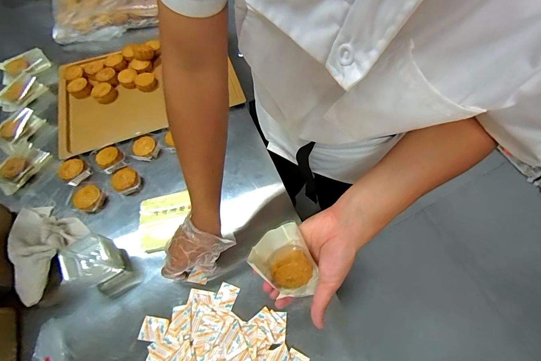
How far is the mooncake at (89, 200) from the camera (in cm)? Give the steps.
Opposite edges: (70, 198), (107, 198)
True span ≈ 7.4 cm
Apparent span = 107 − 70 = 37 px
Focal length ≈ 290 px
Depth = focal length × true span ÷ apparent span = 290 × 7.4 ÷ 37 = 58.0 cm
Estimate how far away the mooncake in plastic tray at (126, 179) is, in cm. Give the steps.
Opposite edges: (110, 181), (142, 181)
True span ≈ 6.7 cm
Apparent span = 142 − 110 = 32 px
Depth = focal length × true span ÷ apparent span = 290 × 6.7 ÷ 32 = 60.7 cm
